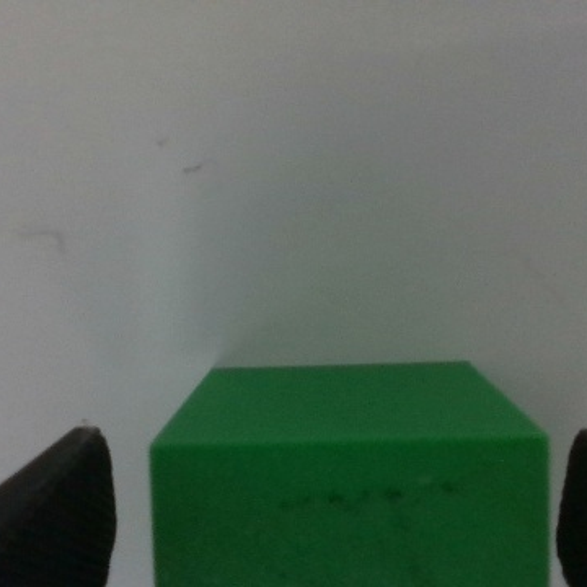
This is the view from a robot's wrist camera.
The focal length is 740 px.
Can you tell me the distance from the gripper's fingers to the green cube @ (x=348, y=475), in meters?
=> Distance is 0.020 meters.
